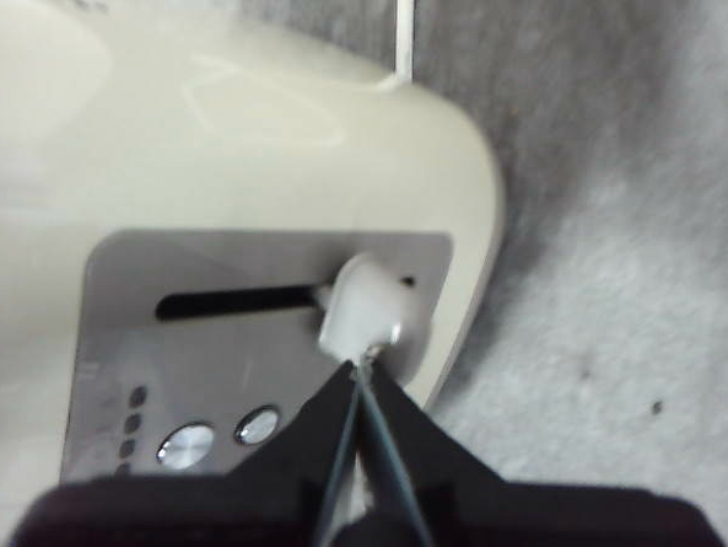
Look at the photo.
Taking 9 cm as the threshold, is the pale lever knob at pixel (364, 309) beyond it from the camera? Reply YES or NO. YES
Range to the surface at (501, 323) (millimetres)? About 212 mm from the camera.
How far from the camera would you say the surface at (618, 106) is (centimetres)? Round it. Close to 18 cm.
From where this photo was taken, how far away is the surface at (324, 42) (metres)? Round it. Roughly 0.28 m from the viewpoint.
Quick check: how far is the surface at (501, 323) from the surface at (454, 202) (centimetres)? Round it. Approximately 7 cm.
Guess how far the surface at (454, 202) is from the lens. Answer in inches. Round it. Estimated at 7 in.
